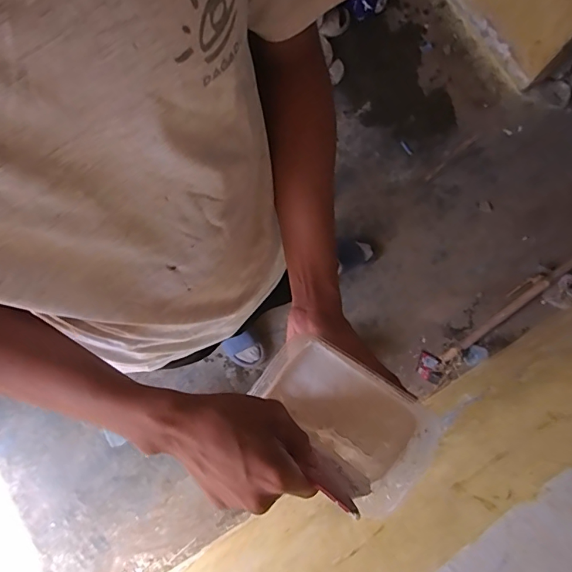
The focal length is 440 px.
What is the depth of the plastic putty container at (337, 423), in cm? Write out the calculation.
Edges: (275, 355), (417, 481)
True size ≈ 19.5 cm
Size in the image = √((417 - 275)² + (481 - 355)²) = 190 px
Distance = focal length × true size / size in the image = 440 × 19.5 / 190 = 45.2 cm
